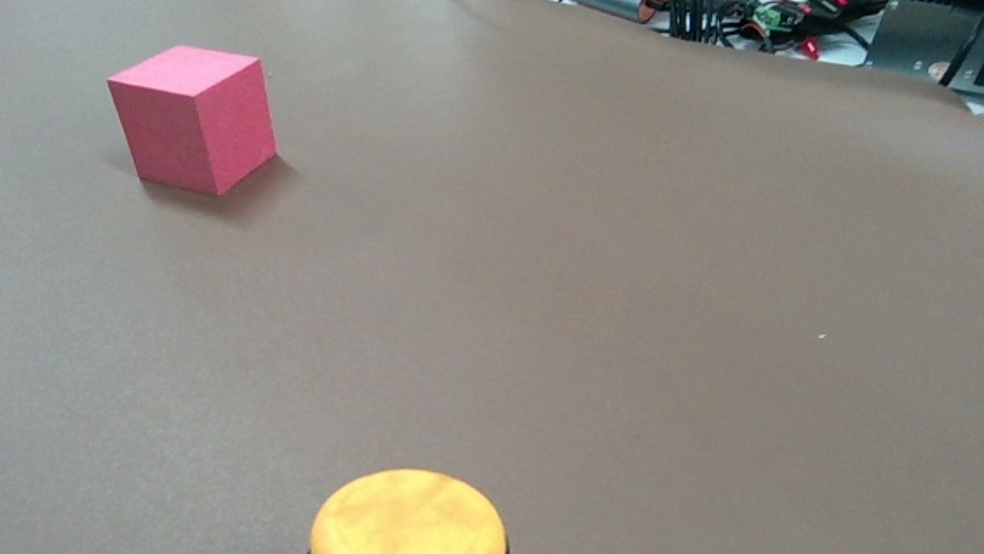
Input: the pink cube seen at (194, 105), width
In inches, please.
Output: 3.2in
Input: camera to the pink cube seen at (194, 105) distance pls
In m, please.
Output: 0.345m
